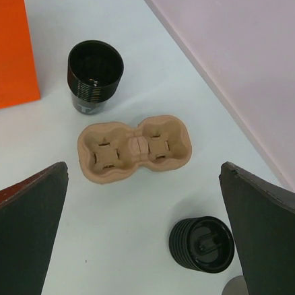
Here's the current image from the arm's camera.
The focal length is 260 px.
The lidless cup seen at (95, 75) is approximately 8.9 centimetres in width.
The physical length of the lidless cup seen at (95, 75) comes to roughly 13.6 centimetres.
